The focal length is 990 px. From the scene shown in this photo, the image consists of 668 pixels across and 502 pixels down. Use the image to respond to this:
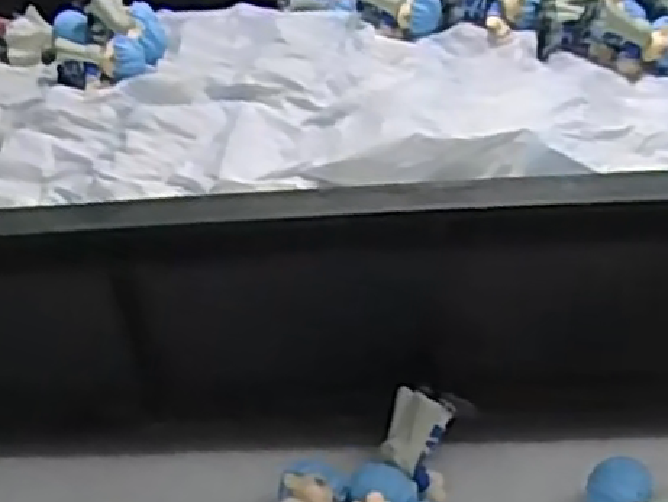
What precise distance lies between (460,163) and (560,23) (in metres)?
0.148

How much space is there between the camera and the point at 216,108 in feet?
1.861

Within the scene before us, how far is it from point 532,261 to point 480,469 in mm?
91

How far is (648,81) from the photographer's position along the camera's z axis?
55.1cm

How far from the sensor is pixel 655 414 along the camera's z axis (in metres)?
0.430

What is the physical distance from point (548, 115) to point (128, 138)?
0.232 meters

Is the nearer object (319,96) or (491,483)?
(491,483)

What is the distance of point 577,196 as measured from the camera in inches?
14.57

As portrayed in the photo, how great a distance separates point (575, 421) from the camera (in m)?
0.431

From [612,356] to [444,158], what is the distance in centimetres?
12.2

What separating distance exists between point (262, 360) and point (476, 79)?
20.3 cm

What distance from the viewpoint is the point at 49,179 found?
20.98 inches

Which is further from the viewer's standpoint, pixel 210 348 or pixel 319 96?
pixel 319 96

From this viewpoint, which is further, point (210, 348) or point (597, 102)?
point (597, 102)

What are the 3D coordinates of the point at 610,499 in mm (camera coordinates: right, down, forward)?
(107, 96, 383)

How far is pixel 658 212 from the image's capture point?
14.31 inches

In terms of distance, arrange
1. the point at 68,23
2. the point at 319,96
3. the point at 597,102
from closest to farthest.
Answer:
the point at 597,102 < the point at 319,96 < the point at 68,23

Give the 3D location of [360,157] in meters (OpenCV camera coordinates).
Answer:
(0.013, -0.047, 0.494)

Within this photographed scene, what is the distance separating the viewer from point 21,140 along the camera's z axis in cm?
54.9

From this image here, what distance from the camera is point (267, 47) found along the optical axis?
2.113 ft

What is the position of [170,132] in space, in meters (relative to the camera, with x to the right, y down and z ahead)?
(-0.092, -0.066, 0.553)

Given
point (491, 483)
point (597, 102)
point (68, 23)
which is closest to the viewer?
point (491, 483)

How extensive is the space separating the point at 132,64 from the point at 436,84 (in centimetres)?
20.3
